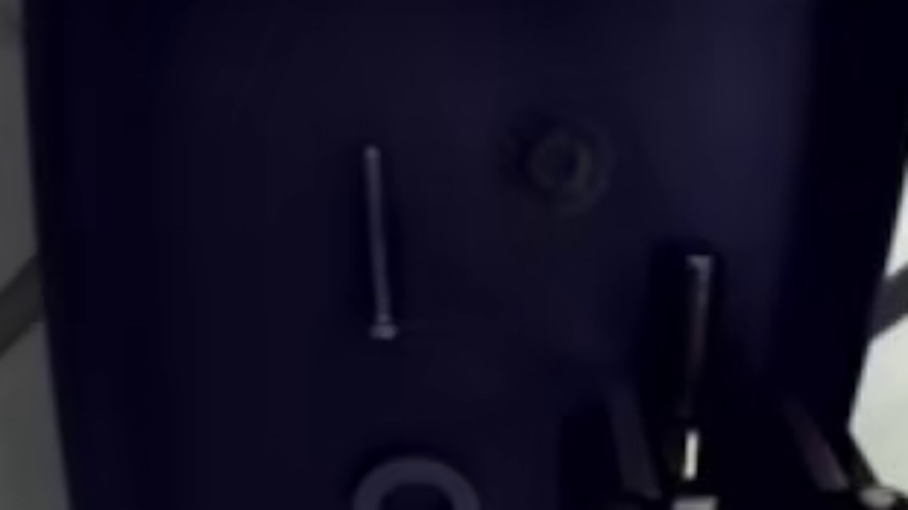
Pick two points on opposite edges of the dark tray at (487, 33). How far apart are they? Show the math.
Real size ≈ 12.7 cm
Edges: (51, 329), (869, 312)
Apparent size = √((869 − 51)² + (329 − 312)²) = 818 px
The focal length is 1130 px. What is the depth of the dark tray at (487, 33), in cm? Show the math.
Distance = focal length × real size / apparent size = 1130 × 12.7 / 818 = 17.5 cm
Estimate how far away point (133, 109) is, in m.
0.168
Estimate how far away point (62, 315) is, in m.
0.163
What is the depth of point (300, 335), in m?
0.188
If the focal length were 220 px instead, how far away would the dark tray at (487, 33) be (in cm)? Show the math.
Distance = focal length × real size / apparent size = 220 × 12.7 / 818 = 3.4 cm
